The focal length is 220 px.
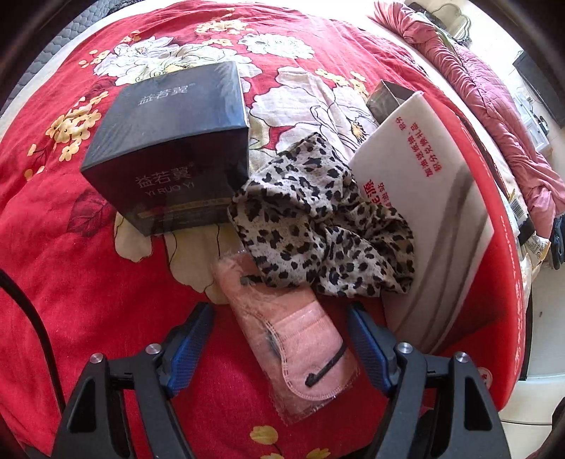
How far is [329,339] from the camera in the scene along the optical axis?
103 mm

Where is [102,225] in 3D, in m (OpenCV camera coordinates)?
(-0.117, -0.014, 0.107)

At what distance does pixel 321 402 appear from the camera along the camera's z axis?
0.298ft

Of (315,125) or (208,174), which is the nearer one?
(208,174)

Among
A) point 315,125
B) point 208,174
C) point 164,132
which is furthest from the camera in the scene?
point 315,125

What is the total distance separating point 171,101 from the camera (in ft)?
0.232

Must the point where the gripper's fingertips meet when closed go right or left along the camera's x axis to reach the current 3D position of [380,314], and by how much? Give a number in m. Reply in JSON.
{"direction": "right", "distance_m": 0.066}

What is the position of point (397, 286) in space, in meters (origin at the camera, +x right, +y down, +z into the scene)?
(0.059, 0.020, 0.097)

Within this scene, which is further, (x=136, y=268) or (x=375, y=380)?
(x=136, y=268)

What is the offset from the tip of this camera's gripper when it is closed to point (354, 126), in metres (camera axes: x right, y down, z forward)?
(0.067, -0.144, 0.036)

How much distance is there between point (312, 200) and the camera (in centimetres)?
10.4

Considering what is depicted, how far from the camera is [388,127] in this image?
96 millimetres

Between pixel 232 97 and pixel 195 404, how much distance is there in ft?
0.503

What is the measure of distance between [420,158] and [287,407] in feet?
0.468

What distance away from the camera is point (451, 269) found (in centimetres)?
7.7

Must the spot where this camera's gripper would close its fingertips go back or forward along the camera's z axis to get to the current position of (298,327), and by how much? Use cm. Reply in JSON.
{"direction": "back", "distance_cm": 2.9}

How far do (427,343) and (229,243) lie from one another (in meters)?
0.129

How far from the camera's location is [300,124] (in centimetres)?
15.0

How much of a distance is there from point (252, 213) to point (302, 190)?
0.089ft

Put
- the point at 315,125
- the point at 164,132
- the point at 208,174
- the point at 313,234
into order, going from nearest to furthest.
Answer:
1. the point at 164,132
2. the point at 208,174
3. the point at 313,234
4. the point at 315,125

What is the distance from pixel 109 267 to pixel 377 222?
6.29 inches

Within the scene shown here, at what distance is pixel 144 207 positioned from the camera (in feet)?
0.303

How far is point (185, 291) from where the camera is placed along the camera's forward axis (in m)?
0.114

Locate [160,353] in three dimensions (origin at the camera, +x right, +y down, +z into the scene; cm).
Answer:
(-4.8, 4.2, 6.9)

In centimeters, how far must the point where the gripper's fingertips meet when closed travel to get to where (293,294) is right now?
2.7

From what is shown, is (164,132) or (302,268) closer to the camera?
(164,132)

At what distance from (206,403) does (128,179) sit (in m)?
0.119
